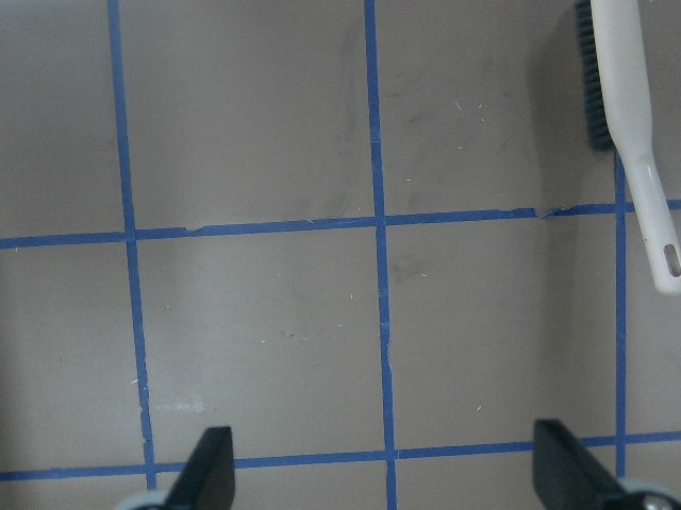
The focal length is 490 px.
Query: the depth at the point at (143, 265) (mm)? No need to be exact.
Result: I'd say 484 mm.
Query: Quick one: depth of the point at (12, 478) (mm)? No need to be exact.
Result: I'd say 502 mm.
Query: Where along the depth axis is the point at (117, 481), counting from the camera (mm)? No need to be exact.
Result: 504 mm.
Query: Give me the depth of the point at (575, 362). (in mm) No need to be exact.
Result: Looks like 498 mm.
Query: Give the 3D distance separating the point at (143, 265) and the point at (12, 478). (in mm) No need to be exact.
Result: It's about 263 mm.
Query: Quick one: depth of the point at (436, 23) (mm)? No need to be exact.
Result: Roughly 466 mm from the viewpoint.
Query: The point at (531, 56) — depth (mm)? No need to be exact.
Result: 470 mm, roughly.
